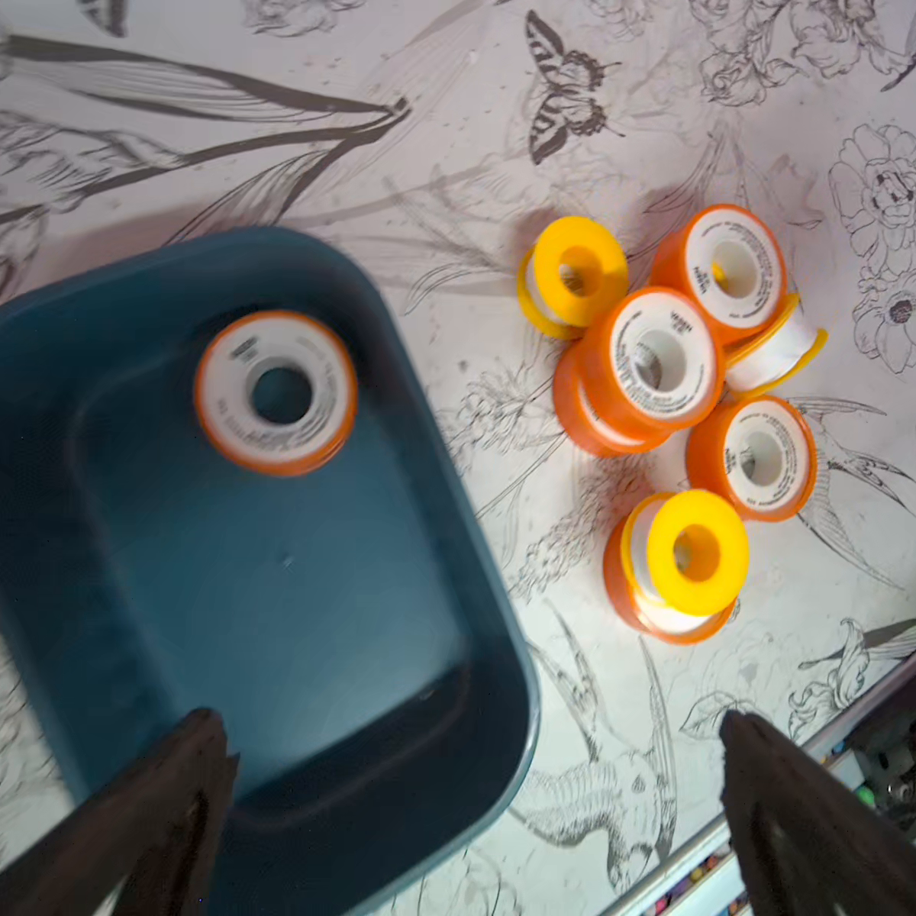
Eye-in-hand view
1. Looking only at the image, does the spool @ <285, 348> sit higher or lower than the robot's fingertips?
In the image, the spool @ <285, 348> appears higher than the robot's fingertips.
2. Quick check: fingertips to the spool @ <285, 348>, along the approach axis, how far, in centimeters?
Close to 17.0 cm.
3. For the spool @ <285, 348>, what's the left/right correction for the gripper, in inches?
3.5 in left.
